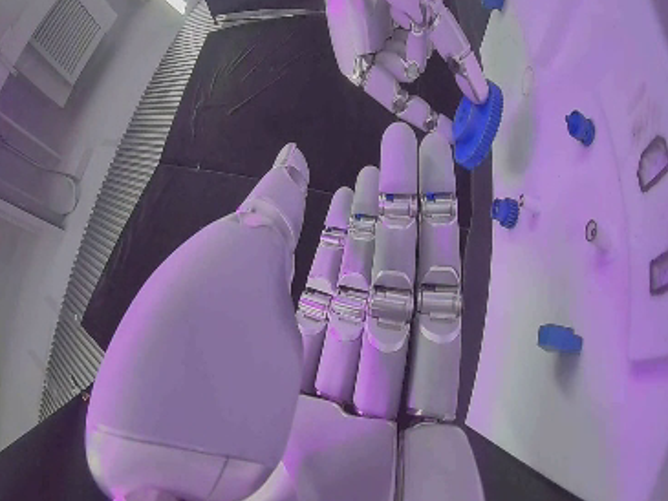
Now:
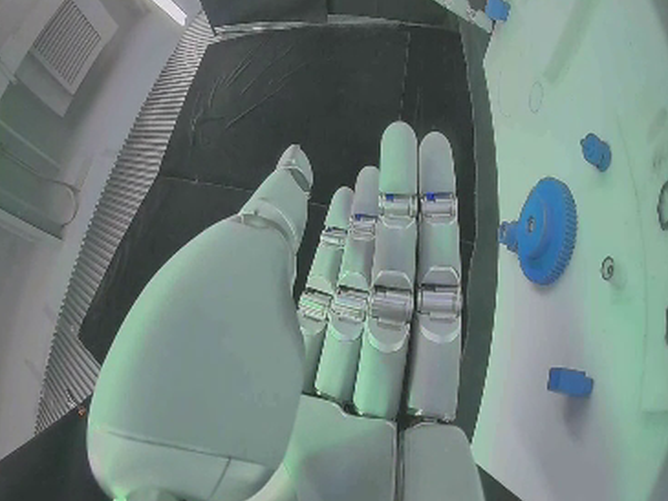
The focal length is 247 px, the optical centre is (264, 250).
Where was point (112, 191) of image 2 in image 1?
[114, 180]
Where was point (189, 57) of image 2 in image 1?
[189, 46]
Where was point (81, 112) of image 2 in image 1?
[81, 102]
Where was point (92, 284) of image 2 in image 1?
[94, 272]
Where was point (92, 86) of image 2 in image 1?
[92, 76]
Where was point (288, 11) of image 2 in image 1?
[288, 0]
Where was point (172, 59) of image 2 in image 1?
[172, 47]
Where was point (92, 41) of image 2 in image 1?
[91, 30]
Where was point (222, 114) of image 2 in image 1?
[223, 102]
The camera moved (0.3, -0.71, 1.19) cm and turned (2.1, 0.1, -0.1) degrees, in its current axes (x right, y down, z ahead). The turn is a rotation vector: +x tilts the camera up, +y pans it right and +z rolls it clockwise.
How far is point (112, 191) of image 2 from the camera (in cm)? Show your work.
In image 1: (114, 180)
Lens distortion: too large to triangulate
Depth by eye ≈ 128.2 cm
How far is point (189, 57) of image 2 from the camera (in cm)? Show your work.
In image 1: (189, 46)
Lens distortion: too large to triangulate
Depth by eye ≈ 135.0 cm
